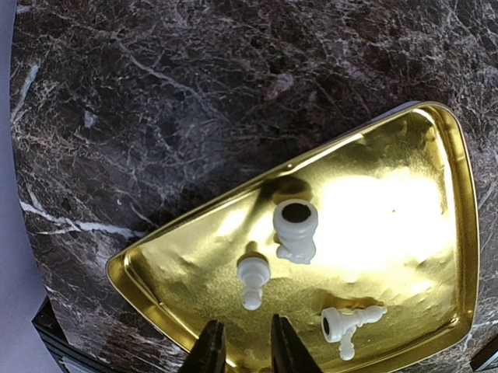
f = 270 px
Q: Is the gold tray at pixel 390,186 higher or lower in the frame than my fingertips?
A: higher
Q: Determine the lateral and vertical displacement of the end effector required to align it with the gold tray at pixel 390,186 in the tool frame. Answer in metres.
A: right 0.058 m and up 0.048 m
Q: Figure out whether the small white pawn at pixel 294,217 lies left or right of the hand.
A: right
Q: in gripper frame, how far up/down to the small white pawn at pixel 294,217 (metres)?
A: up 0.037 m
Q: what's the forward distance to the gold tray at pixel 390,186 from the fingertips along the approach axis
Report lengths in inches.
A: approx. 1.1 in
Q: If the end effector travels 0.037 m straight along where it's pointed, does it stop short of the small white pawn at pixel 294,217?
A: no
